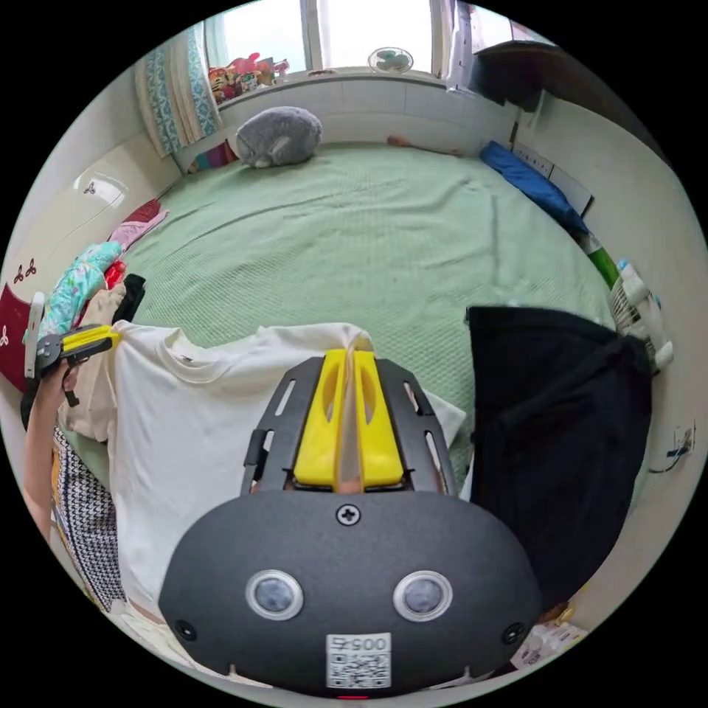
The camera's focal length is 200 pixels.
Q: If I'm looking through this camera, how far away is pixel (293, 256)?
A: The depth is 14.3 inches.
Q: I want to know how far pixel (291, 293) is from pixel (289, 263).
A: Close to 3.1 inches.
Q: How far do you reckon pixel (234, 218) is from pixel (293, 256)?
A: Around 13.4 inches.
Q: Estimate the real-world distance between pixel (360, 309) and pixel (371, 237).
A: Approximately 7.3 inches.
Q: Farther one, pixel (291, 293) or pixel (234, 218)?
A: The farther one is pixel (234, 218).
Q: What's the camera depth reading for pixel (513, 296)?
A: 11.6 inches from the camera.
